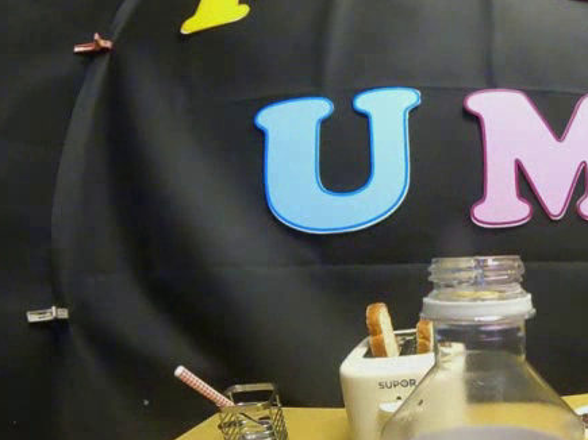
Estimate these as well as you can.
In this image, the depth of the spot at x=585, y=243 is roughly 65.0 centimeters.
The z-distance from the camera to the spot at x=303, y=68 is 85.9 centimeters.
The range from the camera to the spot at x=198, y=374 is 80.4 centimeters.
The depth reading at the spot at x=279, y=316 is 77.0 centimeters.
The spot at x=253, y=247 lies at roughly 80.3 centimeters from the camera.
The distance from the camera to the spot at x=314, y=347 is 74.5 centimeters.
